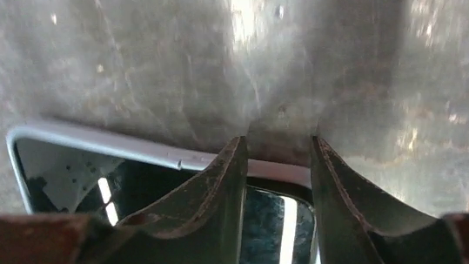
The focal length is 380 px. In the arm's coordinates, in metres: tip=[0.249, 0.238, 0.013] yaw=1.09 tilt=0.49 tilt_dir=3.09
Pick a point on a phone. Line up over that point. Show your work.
Phone: pixel (89, 171)
Where the gripper would land: (281, 139)
Offset right in the picture ≈ -0.092 m
Offset up in the picture ≈ -0.024 m
Picture right, in the arm's axes = (cos(yaw), sin(yaw)) = (cos(1.09), sin(1.09)) = (0.462, 0.887)
Picture up, in the arm's axes = (-sin(yaw), cos(yaw)) = (-0.887, 0.462)
Move = offset right × picture right + offset up × picture up = -0.092 × (0.462, 0.887) + (-0.024) × (-0.887, 0.462) = (-0.021, -0.093) m
Goal = tip + move = (0.249, 0.238) + (-0.021, -0.093) = (0.228, 0.145) m
Distance to move = √((-0.021)² + (-0.093)²) = 0.095 m
Lined up before the move (within 0.02 m)? 0.095 ≥ 0.02, so no
